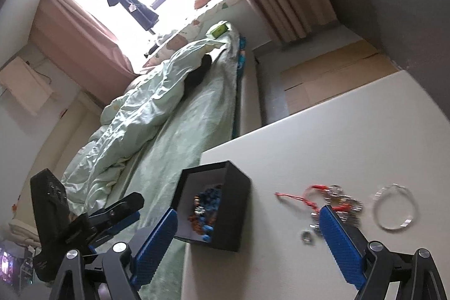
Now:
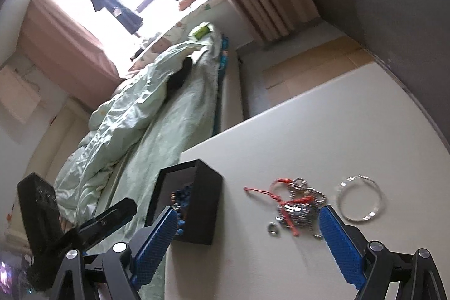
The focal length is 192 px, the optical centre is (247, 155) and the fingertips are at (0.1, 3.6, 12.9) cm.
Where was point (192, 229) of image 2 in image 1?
[220, 235]
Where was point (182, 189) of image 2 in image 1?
[207, 192]
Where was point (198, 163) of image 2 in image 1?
[228, 165]
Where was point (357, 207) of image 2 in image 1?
[392, 216]
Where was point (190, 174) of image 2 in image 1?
[215, 176]
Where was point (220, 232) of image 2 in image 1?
[248, 239]
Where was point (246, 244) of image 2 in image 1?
[277, 251]
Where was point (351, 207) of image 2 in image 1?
[386, 215]
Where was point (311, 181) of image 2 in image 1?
[345, 188]
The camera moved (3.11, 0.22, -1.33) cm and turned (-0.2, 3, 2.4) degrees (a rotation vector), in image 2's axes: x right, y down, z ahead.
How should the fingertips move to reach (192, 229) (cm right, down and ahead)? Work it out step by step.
In image 1: (220, 235)
Lens distortion: too large to triangulate
Depth by eye ~ 22.8 cm
Right of the camera ~ -7.1 cm
Down from the camera ~ 9.6 cm
Offset = (right, down, depth) - fingertips = (-7.1, 9.6, 22.8) - (0.1, 3.6, 12.9) = (-7.2, 6.0, 9.9) cm
Is that point where the fingertips would close? no
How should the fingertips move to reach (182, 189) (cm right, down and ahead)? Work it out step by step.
In image 1: (207, 192)
Lens distortion: too large to triangulate
Depth by eye ~ 29.5 cm
Right of the camera ~ -10.5 cm
Down from the camera ~ 5.5 cm
Offset = (right, down, depth) - fingertips = (-10.5, 5.5, 29.5) - (0.1, 3.6, 12.9) = (-10.6, 1.9, 16.6) cm
Is that point where the fingertips would close? no
